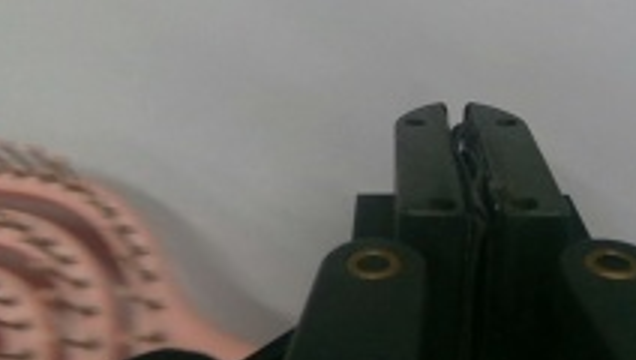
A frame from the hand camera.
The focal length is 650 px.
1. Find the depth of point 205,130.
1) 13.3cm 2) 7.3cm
1)
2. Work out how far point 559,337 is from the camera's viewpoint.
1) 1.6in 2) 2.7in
2)
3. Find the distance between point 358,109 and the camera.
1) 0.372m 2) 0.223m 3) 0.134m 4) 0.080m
3)
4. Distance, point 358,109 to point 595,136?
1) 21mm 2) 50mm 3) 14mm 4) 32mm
2)
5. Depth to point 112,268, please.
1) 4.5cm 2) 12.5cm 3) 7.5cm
2)
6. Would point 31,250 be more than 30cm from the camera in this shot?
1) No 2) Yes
1)
